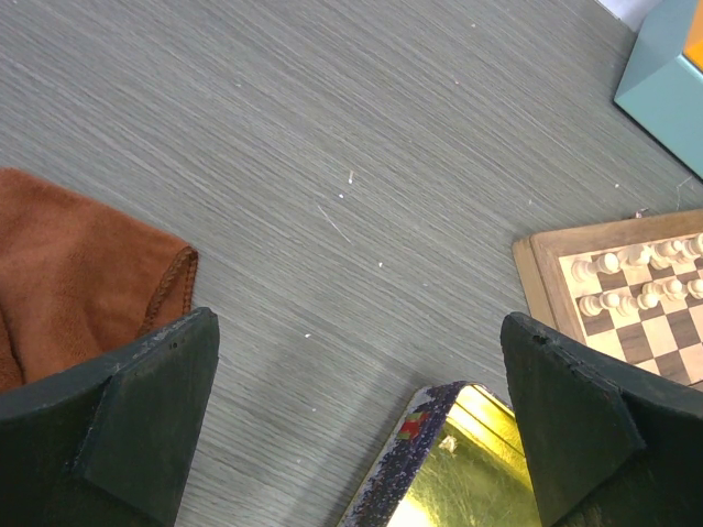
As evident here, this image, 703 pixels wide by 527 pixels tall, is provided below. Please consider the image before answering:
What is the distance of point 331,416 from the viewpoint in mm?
290

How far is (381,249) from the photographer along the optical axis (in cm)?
33.4

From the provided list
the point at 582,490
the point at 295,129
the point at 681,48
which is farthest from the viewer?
the point at 681,48

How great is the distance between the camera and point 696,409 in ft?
0.219

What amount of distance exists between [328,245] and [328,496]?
15.5 cm

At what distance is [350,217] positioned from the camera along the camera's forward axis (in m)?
0.332

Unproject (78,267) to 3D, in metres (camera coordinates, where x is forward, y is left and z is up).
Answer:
(0.231, 0.131, -0.002)

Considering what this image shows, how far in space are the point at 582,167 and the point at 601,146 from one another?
40 millimetres

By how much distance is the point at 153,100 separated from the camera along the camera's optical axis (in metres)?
0.307

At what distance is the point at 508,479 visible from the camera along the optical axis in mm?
311

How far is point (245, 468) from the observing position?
0.874 ft

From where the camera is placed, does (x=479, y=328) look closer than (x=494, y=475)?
No

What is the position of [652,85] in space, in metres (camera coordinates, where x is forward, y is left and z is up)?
(0.432, -0.282, 0.167)

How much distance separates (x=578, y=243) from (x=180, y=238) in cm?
29.2

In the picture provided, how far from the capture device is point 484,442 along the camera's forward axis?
0.309m

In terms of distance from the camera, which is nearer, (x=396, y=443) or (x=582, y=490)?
(x=582, y=490)

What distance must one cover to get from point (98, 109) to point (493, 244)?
288 mm

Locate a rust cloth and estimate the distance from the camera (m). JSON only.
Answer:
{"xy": [11, 265], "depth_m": 0.222}
